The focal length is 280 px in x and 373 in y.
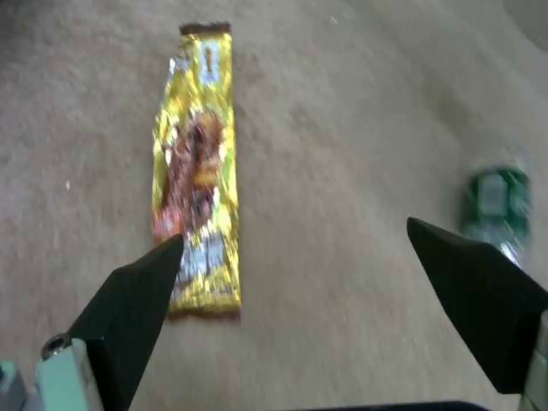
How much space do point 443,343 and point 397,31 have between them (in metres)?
0.309

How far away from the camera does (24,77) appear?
0.230 meters

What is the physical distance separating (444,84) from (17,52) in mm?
489

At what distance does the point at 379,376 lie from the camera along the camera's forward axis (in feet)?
0.896

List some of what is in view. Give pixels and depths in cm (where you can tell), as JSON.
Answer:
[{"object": "gold-brown snack wrapper", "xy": [197, 165], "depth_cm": 24.8}, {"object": "clear green-labelled bottle", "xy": [495, 197]}]

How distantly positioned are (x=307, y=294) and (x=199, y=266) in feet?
0.337

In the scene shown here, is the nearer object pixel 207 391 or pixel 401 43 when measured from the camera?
pixel 207 391

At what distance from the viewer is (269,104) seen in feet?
0.985

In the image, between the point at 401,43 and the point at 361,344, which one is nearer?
the point at 361,344

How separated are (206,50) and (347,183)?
0.179 m

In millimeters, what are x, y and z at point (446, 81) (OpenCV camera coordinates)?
(248, -131, 405)

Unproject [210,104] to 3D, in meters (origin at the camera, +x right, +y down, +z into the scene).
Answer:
(-0.060, -0.068, 0.263)

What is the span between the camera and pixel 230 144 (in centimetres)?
26.1

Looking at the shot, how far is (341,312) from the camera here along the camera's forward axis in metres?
0.275

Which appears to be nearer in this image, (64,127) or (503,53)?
(64,127)

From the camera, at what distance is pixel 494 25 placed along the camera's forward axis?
478mm

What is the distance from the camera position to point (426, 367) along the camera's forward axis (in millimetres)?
292

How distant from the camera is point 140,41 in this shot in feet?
0.883
